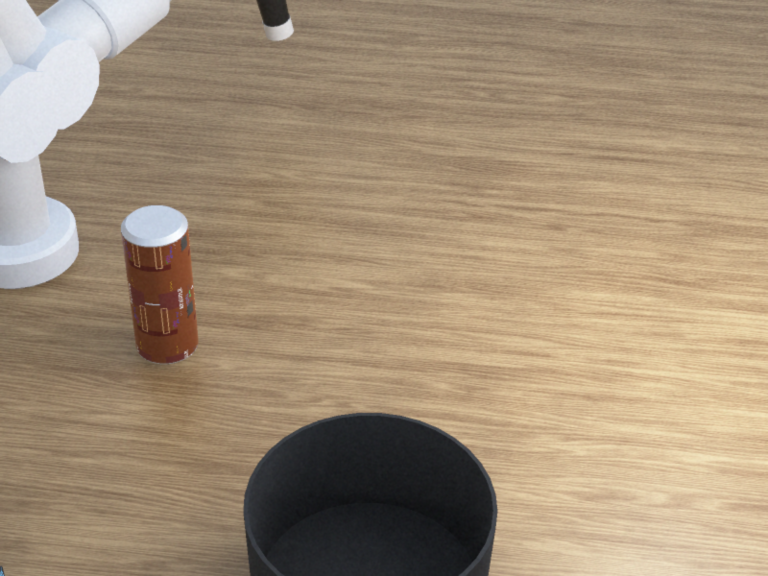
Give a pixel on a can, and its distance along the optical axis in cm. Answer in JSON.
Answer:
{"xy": [160, 283], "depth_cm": 106.4}

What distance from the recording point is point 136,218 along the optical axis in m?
1.060

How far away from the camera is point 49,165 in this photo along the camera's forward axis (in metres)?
1.347

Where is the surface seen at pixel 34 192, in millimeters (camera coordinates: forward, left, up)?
(1171, 308, 84)

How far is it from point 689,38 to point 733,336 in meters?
0.534

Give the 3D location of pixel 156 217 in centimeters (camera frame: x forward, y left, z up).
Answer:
(106.2, 18.2, 5.6)

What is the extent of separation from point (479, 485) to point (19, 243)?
506 millimetres

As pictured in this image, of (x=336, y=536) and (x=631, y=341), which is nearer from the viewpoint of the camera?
(x=336, y=536)

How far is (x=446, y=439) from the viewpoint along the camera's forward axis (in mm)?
938

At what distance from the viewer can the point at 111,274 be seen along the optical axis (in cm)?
121.7

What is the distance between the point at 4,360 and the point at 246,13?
63.6 centimetres

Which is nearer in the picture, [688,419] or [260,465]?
[260,465]

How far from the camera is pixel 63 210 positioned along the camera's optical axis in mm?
1231

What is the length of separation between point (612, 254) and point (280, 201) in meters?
0.327

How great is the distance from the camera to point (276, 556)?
3.171 ft

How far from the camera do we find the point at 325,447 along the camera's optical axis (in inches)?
37.87

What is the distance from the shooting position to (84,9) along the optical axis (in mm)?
1162
